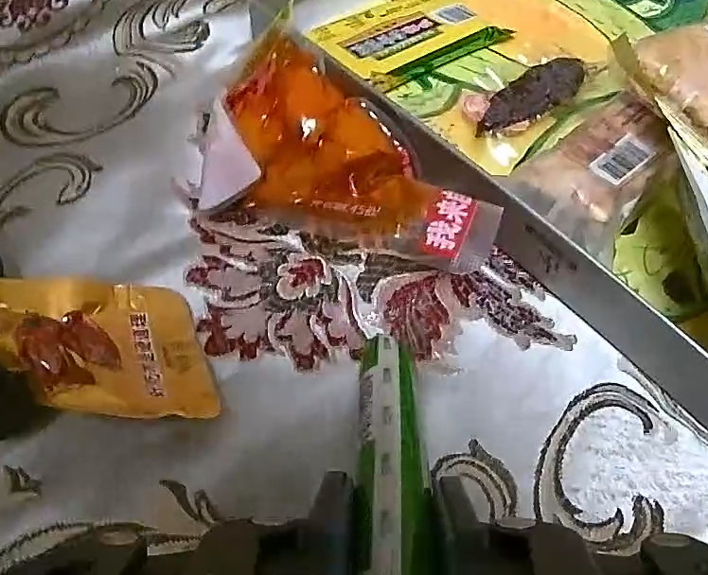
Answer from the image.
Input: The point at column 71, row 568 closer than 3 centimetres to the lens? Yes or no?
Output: no
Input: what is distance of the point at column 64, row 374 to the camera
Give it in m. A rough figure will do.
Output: It's about 0.17 metres away.
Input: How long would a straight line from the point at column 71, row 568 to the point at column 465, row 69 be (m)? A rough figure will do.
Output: Just about 0.29 metres.
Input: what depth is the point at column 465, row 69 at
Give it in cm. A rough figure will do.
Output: It's 32 centimetres away.
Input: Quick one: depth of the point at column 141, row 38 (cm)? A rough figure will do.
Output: It's 31 centimetres away.
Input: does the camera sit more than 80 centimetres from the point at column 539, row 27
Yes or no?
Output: no
